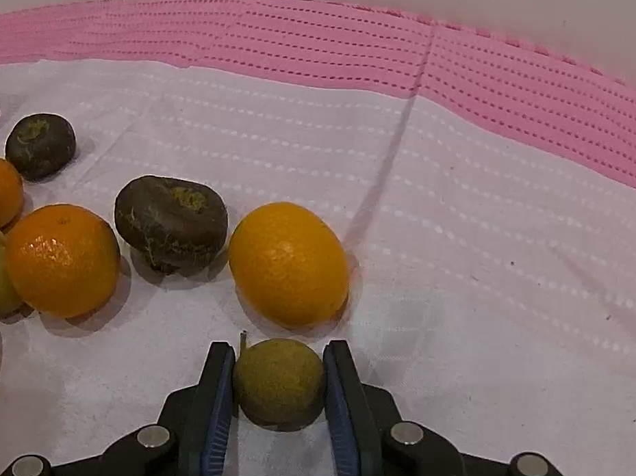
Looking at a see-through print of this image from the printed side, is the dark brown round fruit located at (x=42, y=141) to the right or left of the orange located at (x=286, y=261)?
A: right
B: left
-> B
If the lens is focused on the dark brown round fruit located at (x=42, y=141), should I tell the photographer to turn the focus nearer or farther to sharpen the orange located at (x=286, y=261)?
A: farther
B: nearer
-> B
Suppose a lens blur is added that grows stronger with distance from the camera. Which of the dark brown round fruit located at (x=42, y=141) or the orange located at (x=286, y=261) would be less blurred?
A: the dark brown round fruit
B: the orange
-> B
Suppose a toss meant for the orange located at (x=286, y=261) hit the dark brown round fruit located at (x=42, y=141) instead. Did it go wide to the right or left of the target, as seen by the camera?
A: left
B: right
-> A
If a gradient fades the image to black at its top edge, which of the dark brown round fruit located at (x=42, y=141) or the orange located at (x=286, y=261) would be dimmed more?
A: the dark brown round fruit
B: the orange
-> A
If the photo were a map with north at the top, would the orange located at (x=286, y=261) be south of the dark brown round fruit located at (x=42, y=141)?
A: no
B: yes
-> B
